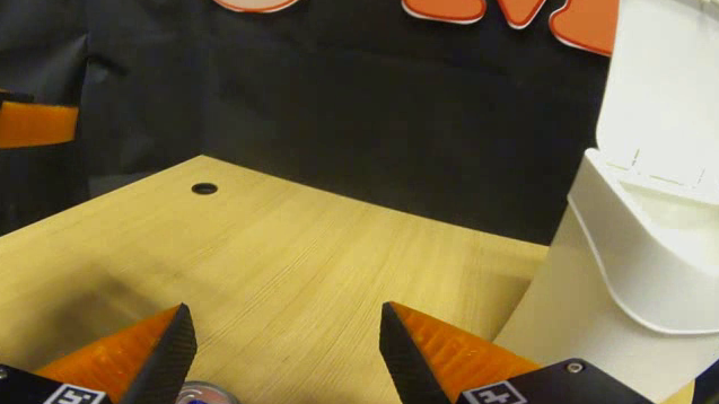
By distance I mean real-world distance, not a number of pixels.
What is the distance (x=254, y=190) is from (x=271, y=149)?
103 millimetres

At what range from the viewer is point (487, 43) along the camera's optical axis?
428 mm

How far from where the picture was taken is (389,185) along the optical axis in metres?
0.623

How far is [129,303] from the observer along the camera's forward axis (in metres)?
0.320

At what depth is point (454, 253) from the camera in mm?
529

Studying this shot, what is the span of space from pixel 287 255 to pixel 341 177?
23.3 centimetres

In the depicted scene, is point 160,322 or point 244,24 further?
point 244,24

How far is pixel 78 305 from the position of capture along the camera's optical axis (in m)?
0.289

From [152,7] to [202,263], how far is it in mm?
527

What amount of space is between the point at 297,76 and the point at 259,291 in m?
0.392

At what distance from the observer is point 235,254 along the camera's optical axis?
1.443 ft

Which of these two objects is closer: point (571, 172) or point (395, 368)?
point (395, 368)

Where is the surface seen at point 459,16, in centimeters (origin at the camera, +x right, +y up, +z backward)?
(14.9, 27.1, -41.4)

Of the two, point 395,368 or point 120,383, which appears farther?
point 395,368

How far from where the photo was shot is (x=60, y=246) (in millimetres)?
353

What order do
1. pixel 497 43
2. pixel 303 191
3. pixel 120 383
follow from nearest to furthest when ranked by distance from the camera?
pixel 120 383
pixel 497 43
pixel 303 191

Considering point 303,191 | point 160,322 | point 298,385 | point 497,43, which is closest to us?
point 160,322

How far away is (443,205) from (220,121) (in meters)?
0.434

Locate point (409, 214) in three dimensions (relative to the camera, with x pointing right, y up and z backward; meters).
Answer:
(0.086, -0.026, -0.615)

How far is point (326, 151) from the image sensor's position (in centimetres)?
62.4

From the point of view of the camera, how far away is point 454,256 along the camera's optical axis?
0.521 metres

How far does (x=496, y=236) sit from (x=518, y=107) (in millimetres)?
244

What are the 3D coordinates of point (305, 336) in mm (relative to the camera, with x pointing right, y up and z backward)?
(-48, -158, -345)
